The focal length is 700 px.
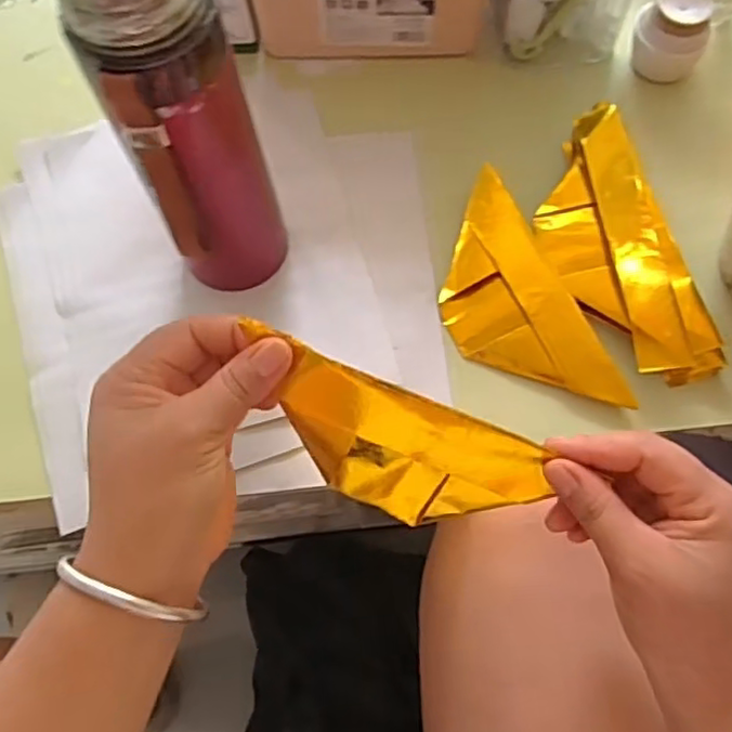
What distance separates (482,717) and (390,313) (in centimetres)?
24.0

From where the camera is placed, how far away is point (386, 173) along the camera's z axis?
48.1 centimetres

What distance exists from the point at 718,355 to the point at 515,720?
241 millimetres

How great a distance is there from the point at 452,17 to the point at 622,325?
0.247 meters

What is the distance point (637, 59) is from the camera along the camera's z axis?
19.80 inches

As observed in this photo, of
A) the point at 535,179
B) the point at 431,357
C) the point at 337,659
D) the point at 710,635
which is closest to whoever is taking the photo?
the point at 710,635

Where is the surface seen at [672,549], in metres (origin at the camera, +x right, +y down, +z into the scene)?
(0.129, 0.077, 0.287)

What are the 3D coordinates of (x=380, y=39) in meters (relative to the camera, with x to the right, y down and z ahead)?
(0.012, -0.234, 0.502)

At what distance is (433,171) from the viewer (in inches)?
18.93

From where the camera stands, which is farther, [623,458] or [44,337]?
[44,337]

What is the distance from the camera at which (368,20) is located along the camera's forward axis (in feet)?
1.597

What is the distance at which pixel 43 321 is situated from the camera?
44.7 centimetres

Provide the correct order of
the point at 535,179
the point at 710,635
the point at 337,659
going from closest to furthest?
1. the point at 710,635
2. the point at 535,179
3. the point at 337,659

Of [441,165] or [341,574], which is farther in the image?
[341,574]

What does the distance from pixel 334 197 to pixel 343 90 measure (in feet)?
0.324

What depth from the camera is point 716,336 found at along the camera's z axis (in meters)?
0.414

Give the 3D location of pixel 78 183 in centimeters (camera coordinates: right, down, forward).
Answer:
(-19.7, -12.6, 49.2)

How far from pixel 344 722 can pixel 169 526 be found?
1.406 ft

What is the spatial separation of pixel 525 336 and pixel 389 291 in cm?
9.0

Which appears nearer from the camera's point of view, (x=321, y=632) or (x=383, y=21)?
(x=383, y=21)

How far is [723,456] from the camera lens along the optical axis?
75.6 cm

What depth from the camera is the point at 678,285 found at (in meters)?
0.427

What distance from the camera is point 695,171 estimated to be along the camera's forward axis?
1.617ft
